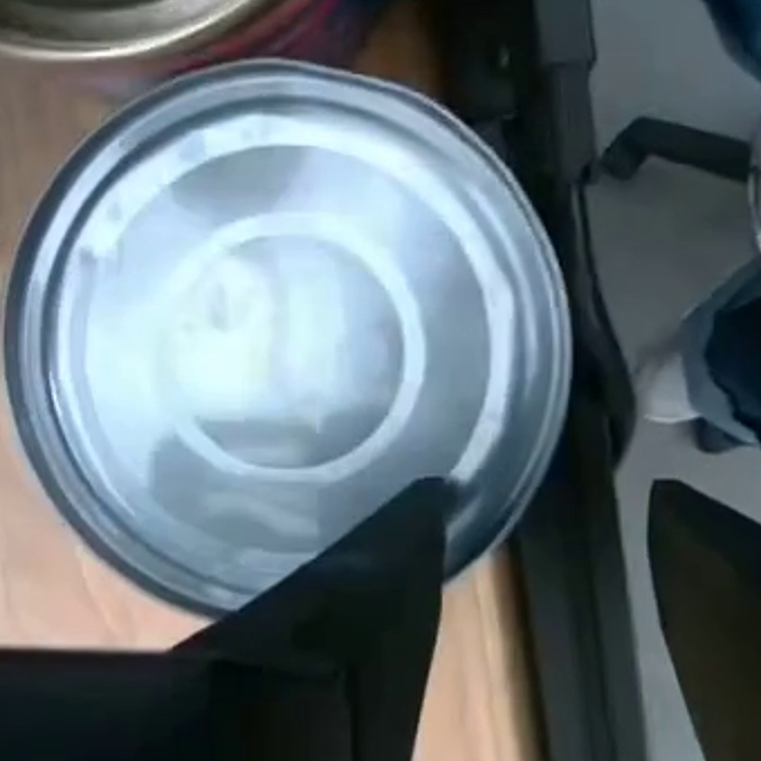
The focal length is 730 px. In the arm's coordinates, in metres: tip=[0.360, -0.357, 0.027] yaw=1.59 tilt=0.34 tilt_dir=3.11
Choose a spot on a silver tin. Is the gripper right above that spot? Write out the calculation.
Silver tin: at (283, 346)
Going straight down, the gripper lands at: (532, 519)
Gap right in the picture: about -0.038 m
Gap up in the picture: about 0.027 m
Picture right, in the arm's axes = (cos(yaw), sin(yaw)) = (cos(1.59), sin(1.59)) = (-0.019, 1.000)
Picture up, in the arm's axes = (-sin(yaw), cos(yaw)) = (-1.000, -0.019)
Move = gap right * picture right + gap up * picture up = -0.038 * (-0.019, 1.000) + 0.027 * (-1.000, -0.019) = (-0.026, -0.039) m
New position = tip + move = (0.360, -0.357) + (-0.026, -0.039) = (0.334, -0.396) m
Distance to move = sqrt((-0.026)^2 + (-0.039)^2) = 0.047 m
Lined up (within 0.02 m)? 0.047 >= 0.02, so no
